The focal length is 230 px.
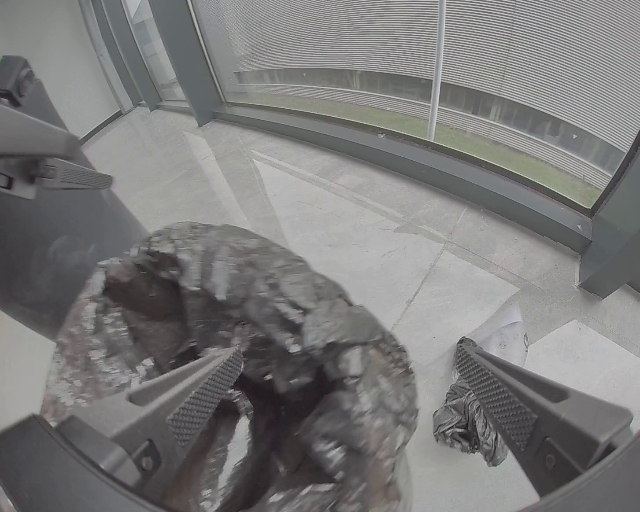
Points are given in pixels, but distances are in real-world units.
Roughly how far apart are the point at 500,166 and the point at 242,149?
0.724m

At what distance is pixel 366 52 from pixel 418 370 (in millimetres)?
610

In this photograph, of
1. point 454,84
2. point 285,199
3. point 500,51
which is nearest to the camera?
point 500,51

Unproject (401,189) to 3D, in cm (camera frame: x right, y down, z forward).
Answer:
(16.8, -13.6, 44.2)

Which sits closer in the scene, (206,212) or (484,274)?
(484,274)

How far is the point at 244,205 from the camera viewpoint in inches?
20.25

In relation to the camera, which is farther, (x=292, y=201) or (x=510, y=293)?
(x=292, y=201)

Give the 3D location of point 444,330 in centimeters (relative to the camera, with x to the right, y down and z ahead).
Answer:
(16.8, 10.6, 28.1)

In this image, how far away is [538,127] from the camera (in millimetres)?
253

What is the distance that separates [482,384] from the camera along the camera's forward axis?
6.6 centimetres

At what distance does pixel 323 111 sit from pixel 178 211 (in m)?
0.497

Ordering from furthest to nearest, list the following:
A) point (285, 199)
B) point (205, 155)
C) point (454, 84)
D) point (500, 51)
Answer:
1. point (205, 155)
2. point (285, 199)
3. point (454, 84)
4. point (500, 51)

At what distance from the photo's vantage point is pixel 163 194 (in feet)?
2.088

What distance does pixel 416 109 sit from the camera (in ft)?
1.345

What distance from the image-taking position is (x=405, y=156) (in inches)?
17.18

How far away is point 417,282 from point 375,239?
0.106 m

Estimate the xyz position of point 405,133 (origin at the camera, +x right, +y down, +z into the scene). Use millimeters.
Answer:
(198, -288, 470)

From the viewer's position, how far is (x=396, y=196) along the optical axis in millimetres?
435

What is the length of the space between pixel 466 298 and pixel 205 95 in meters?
1.231

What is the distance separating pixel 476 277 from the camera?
0.307 m

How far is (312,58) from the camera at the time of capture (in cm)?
47.8

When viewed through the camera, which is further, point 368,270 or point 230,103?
point 230,103

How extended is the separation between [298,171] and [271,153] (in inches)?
5.72
